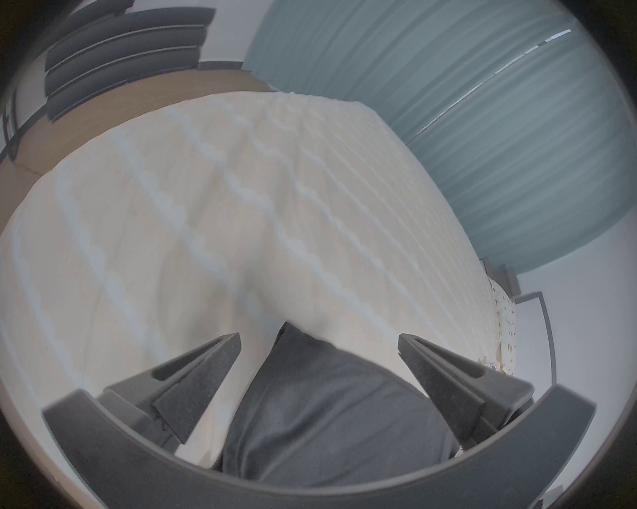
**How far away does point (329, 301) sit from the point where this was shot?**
~7.0 inches

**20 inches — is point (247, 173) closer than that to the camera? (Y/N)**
Y

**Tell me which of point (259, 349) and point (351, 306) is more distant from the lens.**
Point (351, 306)

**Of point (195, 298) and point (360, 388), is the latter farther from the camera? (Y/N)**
Y

